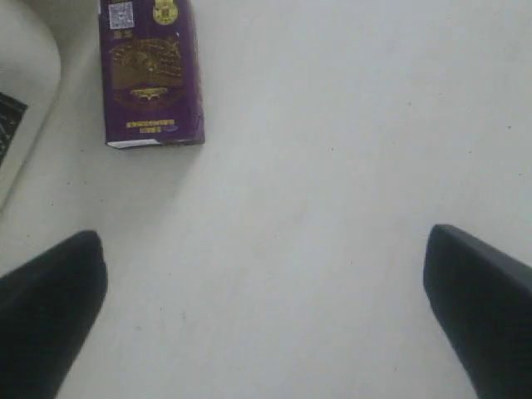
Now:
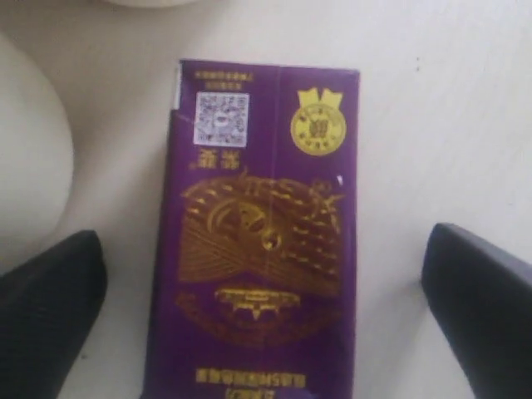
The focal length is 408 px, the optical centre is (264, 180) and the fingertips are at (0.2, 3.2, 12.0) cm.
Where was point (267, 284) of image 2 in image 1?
[152, 85]
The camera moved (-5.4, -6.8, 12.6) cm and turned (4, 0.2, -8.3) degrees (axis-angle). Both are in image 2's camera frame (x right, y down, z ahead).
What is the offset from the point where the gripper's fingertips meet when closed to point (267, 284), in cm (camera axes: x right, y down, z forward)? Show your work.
Same point in image 1: (152, 85)
Lens distortion: small
With the camera's turn undone = (152, 85) rotated by (-4, -0.2, 8.3) degrees = (165, 99)
Shift in y = 99 - 284 = -185 px
Pixels from centre = 99 - 180 = -81 px
Depth = (focal length · move down - pixels from centre · move ahead) / shift = (408 · (-6.8) - (-81) · 12.6) / (-185) = (-2774.4 - (-1020.6)) / (-185) = -1753.8 / (-185) = 9.5 cm
Right of the camera = (x - centre x) · depth / focal length = (267 - 264) · 9.5 / 408 = 0.1 cm
Down from the camera = (y - centre y) · depth / focal length = (284 - 180) · 9.5 / 408 = 2.4 cm
From the fingertips = (right, down, depth) - fingertips = (0.1, 2.4, 9.5) - (0.2, 3.2, 12.0) = (-0.1, -0.8, -2.5) cm
Between the fingers? maybe
